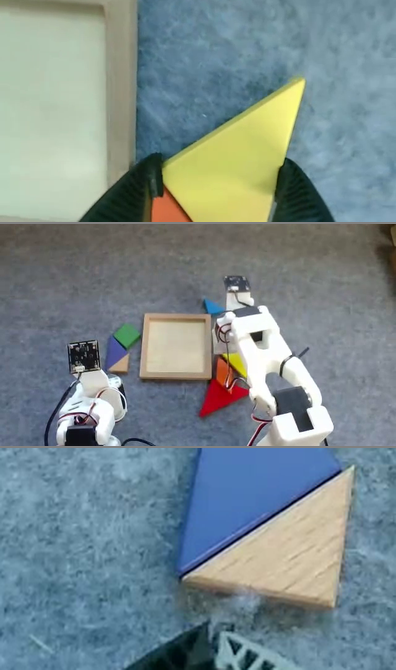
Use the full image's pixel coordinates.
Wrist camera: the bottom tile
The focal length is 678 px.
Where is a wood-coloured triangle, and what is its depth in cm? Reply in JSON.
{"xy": [287, 560], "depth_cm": 14.5}
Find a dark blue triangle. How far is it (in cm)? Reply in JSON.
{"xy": [251, 454], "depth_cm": 15.2}
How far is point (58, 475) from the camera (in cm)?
15.1
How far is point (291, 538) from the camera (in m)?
0.147
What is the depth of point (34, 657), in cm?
14.0
